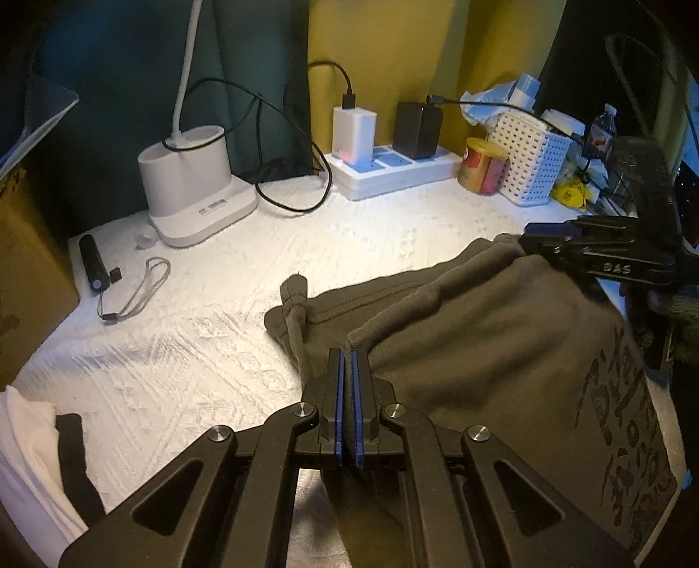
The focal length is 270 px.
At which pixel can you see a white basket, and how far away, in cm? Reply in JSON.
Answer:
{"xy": [529, 162], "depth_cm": 24.3}

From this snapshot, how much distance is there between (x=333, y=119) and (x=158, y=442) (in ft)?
1.008

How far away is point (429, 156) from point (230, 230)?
23.6 cm

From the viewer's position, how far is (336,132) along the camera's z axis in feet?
0.804

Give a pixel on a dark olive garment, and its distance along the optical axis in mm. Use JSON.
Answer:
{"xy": [472, 350], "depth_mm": 133}

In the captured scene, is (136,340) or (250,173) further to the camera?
(250,173)

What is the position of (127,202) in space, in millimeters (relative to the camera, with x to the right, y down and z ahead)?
(-236, -93, 205)

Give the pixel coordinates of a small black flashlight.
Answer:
(94, 262)

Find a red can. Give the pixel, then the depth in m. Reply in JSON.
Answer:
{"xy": [485, 166], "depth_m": 0.265}

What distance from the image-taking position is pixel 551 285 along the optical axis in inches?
6.24

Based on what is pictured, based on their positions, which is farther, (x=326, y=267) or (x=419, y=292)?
(x=326, y=267)

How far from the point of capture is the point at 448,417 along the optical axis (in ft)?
0.380

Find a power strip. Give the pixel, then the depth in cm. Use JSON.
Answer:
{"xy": [393, 171], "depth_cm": 25.3}

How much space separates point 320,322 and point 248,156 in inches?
8.32

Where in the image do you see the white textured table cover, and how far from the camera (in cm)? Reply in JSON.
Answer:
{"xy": [210, 350], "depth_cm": 14.0}

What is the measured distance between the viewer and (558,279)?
163mm

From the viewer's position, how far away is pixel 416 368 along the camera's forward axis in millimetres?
130

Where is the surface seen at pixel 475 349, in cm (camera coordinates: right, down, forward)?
(7.0, 3.3, 13.3)

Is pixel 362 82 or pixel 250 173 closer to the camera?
pixel 362 82

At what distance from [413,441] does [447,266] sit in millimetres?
146

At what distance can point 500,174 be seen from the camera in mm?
277

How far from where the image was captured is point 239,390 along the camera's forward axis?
127 mm

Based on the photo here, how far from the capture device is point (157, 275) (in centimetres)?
17.0
